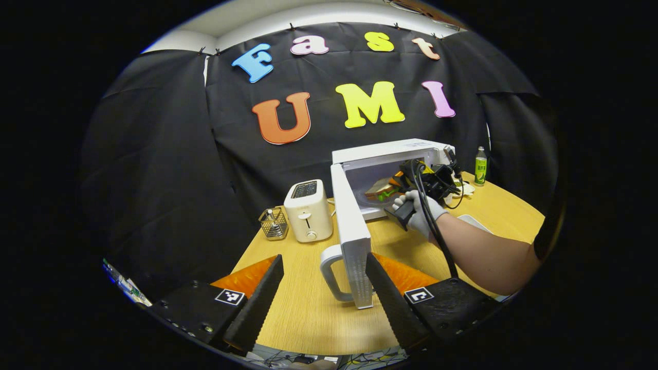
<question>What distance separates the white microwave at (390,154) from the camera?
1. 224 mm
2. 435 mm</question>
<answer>2</answer>
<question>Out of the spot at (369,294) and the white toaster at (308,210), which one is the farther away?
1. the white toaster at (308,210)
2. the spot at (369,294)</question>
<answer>1</answer>
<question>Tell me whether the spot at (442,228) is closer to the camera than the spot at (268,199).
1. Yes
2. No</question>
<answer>1</answer>
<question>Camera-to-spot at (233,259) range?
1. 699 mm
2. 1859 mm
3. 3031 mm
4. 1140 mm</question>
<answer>1</answer>
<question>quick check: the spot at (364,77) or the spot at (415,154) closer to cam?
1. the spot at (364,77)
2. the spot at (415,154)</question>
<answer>2</answer>
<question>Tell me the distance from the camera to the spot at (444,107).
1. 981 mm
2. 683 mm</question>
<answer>2</answer>
